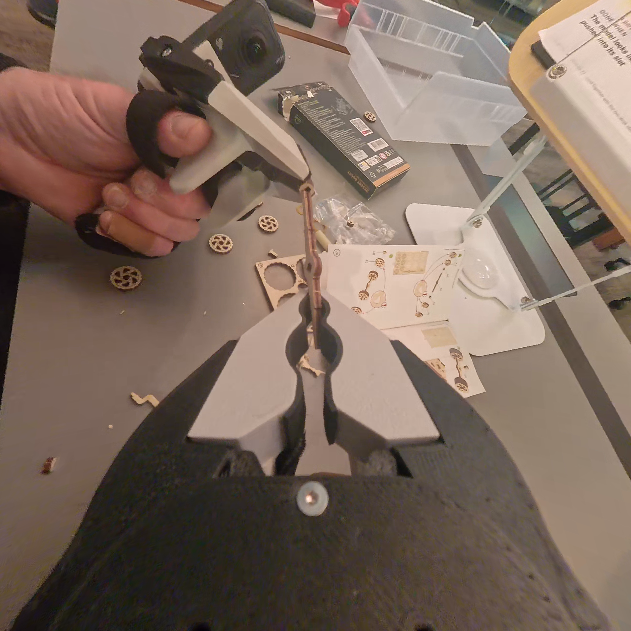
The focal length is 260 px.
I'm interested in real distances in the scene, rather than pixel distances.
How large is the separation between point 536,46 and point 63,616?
0.423 metres

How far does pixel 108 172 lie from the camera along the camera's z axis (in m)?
0.169

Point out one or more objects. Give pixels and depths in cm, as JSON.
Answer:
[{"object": "punched-out sheet", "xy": [280, 283], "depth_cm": 26.5}, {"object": "plastic bag", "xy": [351, 222], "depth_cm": 32.2}, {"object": "black box", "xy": [344, 136], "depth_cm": 35.2}, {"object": "open instruction booklet", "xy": [392, 283], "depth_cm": 25.7}, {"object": "long thin wooden strip", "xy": [311, 252], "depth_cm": 12.4}, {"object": "grey table", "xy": [85, 341], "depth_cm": 19.3}]

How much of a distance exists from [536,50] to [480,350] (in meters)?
0.292

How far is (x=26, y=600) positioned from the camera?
14.0 centimetres

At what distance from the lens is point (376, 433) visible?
0.212 feet

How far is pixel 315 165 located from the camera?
35.0 centimetres

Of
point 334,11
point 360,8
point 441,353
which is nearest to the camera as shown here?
point 441,353

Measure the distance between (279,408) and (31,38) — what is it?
6.406 feet

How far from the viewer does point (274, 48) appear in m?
0.200

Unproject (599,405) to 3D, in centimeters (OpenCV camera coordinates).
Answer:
(37.3, 11.8, 34.8)

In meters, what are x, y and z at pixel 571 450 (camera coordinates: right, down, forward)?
(0.293, 0.154, 0.303)

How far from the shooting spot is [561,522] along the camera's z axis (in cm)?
26.3

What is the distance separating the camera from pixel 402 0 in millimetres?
429

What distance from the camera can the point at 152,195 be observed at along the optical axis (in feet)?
0.536

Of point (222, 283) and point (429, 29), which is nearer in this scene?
point (222, 283)

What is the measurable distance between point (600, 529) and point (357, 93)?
0.671 metres

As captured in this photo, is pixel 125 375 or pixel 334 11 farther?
pixel 334 11
